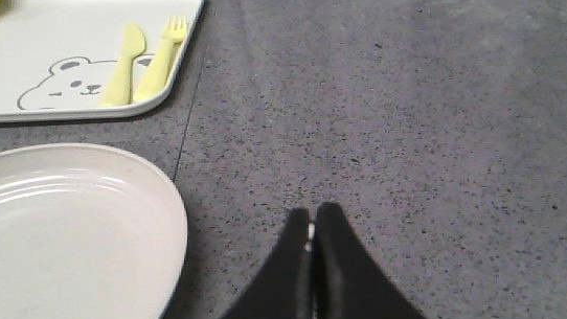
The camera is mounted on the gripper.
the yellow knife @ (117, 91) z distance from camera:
43.4 centimeters
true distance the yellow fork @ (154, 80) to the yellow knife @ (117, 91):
3.1 centimeters
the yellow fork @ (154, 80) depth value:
44.4 centimeters
